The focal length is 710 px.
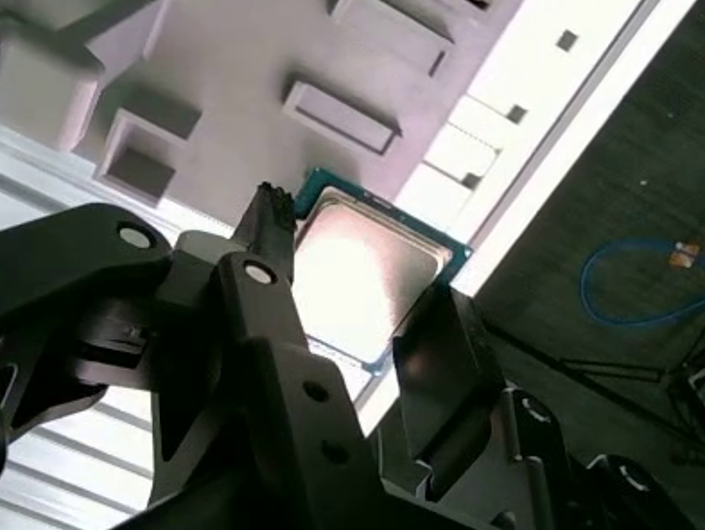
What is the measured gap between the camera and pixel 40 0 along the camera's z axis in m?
0.33

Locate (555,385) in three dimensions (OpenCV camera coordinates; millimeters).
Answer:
(414, 248, 1470)

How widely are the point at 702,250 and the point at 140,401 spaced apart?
3.966 feet

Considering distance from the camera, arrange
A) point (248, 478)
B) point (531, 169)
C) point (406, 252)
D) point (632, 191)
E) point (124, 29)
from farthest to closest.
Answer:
point (632, 191) → point (531, 169) → point (124, 29) → point (406, 252) → point (248, 478)

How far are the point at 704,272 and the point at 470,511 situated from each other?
56.08 inches

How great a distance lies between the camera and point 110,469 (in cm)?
46.9

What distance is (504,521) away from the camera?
0.10 meters

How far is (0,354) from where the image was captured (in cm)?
8.3

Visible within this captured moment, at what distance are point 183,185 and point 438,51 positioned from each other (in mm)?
143

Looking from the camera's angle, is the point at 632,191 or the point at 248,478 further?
the point at 632,191

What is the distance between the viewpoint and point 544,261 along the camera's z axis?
1366mm

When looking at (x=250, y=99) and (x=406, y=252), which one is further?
(x=250, y=99)

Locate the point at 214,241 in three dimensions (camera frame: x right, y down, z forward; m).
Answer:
(-0.025, -0.004, 0.128)

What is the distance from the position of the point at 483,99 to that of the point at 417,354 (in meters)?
0.24

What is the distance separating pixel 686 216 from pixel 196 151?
1.18 m

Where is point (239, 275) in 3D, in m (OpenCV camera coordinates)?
(-0.017, 0.002, 0.109)

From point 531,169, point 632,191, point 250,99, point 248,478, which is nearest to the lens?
point 248,478

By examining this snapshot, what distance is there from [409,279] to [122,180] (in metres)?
0.22

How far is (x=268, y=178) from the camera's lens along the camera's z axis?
370 mm

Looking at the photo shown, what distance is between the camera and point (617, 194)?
4.288 feet

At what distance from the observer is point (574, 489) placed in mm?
100

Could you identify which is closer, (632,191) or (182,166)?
(182,166)

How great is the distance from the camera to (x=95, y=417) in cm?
44.9
